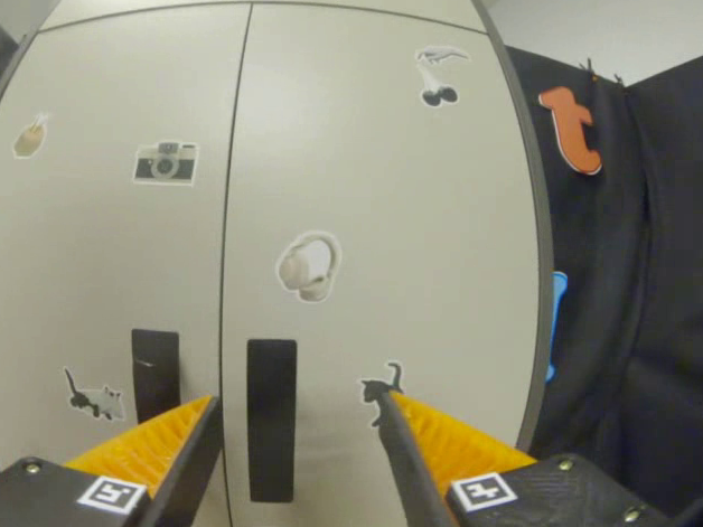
Compare the surface at (587, 306) with the surface at (526, 424): which one is closer to the camera?
Answer:
The surface at (526, 424).
What's the camera depth reading for the surface at (455, 45)?
Answer:
28.4 cm.
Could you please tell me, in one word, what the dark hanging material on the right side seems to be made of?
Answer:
Fabric
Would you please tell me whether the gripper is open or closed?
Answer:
The gripper is open.
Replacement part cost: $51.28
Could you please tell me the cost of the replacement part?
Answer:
It costs $51.28.
Let me know the depth of the pale double-door shoe cabinet near (367, 175).
Answer:
24.9 cm.
Which would the camera see as farther away: the surface at (446, 75) or the surface at (209, 84)?
Answer:
The surface at (446, 75).
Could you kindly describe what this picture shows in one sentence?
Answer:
A gripper with orange ribbed finger pads is in front of a pale two-door cabinet with dark handles and several stickers, including a camera and a cat, with a dark curtain to the right.
